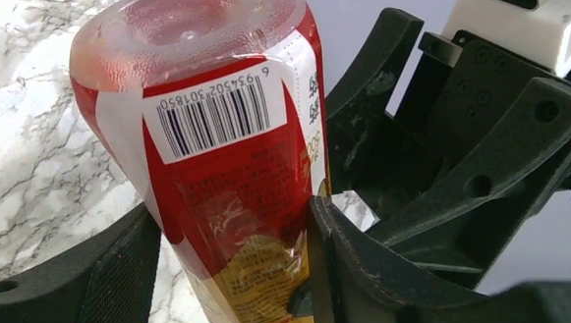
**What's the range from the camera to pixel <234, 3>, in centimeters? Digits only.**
11.0

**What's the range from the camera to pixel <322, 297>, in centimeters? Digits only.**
11.8

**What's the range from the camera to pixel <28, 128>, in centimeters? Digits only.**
32.1

